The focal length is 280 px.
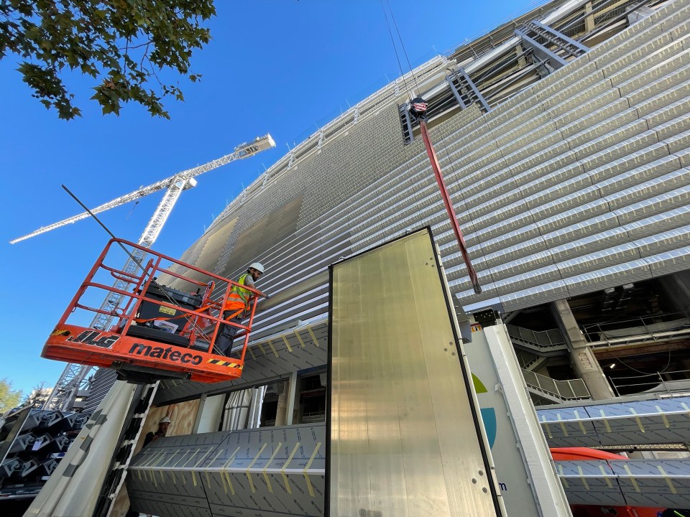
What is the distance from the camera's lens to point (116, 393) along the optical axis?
4852 mm

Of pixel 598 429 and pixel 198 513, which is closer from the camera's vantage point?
pixel 598 429

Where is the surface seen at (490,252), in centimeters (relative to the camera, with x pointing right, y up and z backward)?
(275, 12, -528)

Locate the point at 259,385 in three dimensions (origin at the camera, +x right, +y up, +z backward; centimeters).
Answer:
(-144, -213, -469)

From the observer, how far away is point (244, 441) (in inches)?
151

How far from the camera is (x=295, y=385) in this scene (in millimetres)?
4211

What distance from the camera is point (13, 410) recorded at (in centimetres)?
661

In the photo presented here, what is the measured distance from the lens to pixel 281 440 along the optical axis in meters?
3.43

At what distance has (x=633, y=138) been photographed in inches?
195

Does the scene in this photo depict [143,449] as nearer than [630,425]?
No

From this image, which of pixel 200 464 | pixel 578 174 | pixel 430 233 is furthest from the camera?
pixel 578 174

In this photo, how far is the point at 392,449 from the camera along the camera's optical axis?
6.31ft

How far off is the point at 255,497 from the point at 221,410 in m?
2.86

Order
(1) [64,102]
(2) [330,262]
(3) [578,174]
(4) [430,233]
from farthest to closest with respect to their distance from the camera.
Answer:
(2) [330,262] > (3) [578,174] > (1) [64,102] > (4) [430,233]

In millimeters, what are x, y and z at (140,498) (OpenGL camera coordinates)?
(-3488, -4101, -4770)

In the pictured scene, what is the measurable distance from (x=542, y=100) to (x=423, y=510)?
864cm

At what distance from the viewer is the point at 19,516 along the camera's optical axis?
212 inches

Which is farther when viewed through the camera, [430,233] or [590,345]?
[590,345]

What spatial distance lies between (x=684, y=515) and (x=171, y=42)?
871 cm

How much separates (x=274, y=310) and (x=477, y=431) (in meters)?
6.99

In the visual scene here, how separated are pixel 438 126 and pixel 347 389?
9.20 meters

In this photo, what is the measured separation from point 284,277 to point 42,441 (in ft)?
22.6

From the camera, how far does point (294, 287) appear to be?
8180 mm
